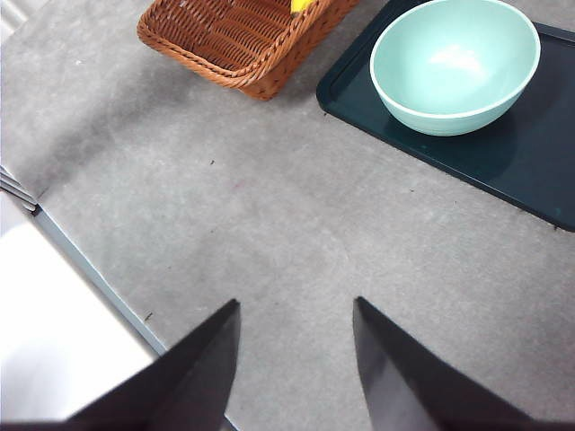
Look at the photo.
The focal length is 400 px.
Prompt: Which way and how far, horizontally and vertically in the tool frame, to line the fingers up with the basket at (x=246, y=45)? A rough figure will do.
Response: 5 centimetres left, 8 centimetres up

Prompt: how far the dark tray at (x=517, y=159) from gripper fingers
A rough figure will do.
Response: around 27 centimetres

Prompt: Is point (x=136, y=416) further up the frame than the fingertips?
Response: no

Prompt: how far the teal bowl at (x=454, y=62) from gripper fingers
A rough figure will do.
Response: around 32 centimetres

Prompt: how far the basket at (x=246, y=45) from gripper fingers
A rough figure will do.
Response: around 40 centimetres

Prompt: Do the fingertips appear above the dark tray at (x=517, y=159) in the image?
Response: no

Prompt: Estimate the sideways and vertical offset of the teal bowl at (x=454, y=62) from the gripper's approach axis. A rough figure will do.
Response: 14 centimetres right, 7 centimetres up

